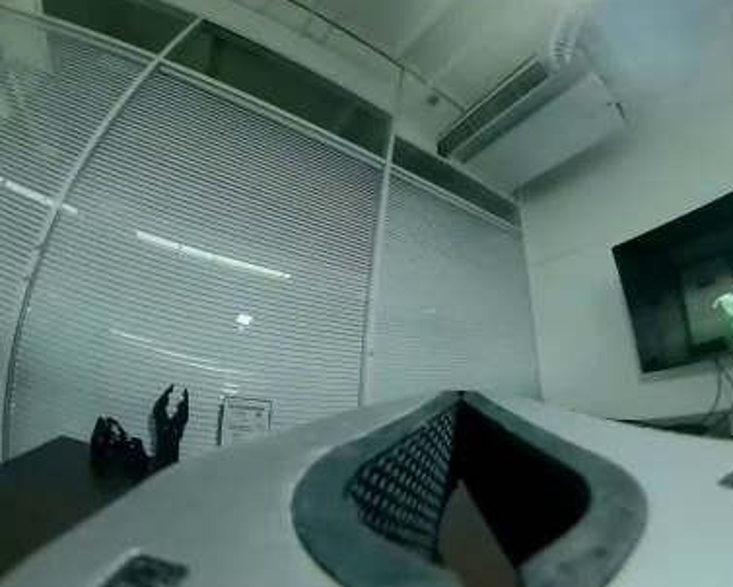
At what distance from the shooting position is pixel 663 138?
3.695ft

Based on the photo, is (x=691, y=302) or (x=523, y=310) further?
(x=523, y=310)

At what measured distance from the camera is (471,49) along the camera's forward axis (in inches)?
65.50

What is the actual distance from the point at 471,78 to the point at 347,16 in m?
1.11

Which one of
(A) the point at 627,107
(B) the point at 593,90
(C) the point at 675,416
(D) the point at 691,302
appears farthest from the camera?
(A) the point at 627,107

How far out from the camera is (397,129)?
172.9 centimetres

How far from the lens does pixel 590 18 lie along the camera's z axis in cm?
103.8

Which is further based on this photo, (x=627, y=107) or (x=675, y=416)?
(x=627, y=107)

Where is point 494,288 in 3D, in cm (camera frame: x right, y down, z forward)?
(83.4, -1.6, 180.9)

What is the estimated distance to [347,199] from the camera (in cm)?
145.5

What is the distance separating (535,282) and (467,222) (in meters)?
0.73

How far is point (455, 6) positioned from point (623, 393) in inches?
109.66

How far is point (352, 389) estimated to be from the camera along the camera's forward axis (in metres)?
1.27

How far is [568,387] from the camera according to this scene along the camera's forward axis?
1.58m

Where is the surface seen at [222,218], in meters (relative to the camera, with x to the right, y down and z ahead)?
(-0.586, -0.279, 1.165)

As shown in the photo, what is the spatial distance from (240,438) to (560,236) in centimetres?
222.9

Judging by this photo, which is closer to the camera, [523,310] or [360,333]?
[360,333]

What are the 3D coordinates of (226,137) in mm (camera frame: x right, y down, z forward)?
(-664, -665, 1219)

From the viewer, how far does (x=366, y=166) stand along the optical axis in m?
1.56

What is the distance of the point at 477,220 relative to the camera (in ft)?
6.22

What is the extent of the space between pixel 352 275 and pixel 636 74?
2678 millimetres

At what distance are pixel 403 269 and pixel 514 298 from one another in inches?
36.28

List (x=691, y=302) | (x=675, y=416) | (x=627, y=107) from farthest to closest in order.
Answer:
(x=627, y=107) → (x=675, y=416) → (x=691, y=302)
